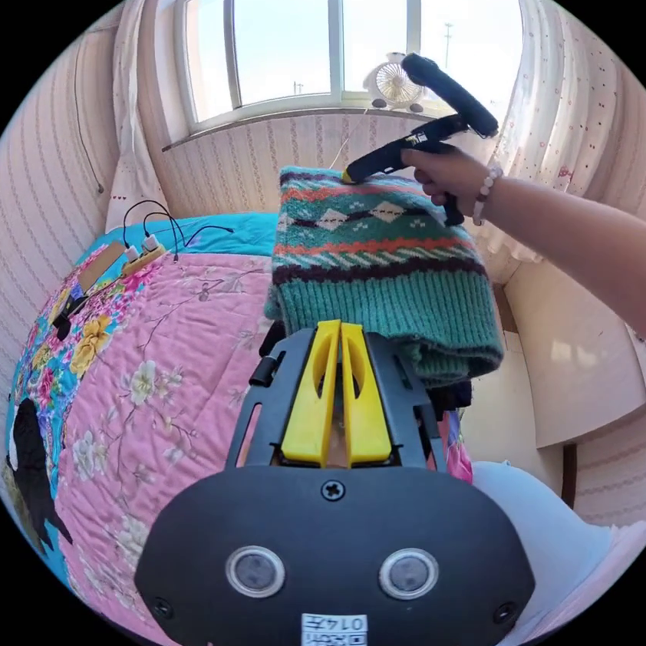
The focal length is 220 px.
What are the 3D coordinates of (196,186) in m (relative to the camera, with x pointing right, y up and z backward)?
(-0.921, 0.955, -1.216)

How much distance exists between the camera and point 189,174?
113.5cm

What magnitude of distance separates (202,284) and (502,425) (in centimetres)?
138.6

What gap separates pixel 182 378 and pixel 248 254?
1.214 ft

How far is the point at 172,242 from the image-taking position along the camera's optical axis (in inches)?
26.54

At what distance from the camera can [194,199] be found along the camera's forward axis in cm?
131.5

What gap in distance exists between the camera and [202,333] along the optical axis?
1.409 feet

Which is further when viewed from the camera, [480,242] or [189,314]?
[480,242]

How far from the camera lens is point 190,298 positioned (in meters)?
0.49

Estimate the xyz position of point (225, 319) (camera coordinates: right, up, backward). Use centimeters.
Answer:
(-21.5, 0.8, -44.8)

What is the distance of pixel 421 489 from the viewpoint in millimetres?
43

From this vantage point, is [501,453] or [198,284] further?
[501,453]

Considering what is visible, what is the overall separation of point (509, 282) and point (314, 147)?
150.5cm

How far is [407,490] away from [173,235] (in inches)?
38.28

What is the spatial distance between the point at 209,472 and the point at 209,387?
5.96 inches

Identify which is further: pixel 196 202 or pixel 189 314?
pixel 196 202

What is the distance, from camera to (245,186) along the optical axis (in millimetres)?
1172

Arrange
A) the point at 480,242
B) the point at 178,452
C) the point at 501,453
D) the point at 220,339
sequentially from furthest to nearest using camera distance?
the point at 480,242 > the point at 501,453 > the point at 220,339 > the point at 178,452

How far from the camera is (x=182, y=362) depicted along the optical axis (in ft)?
1.28

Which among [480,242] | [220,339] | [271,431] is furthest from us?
[480,242]

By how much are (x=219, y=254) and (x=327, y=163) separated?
0.79 meters

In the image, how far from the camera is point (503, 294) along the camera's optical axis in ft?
3.91

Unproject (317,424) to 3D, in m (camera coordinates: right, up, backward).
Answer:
(-0.002, -0.035, -0.069)
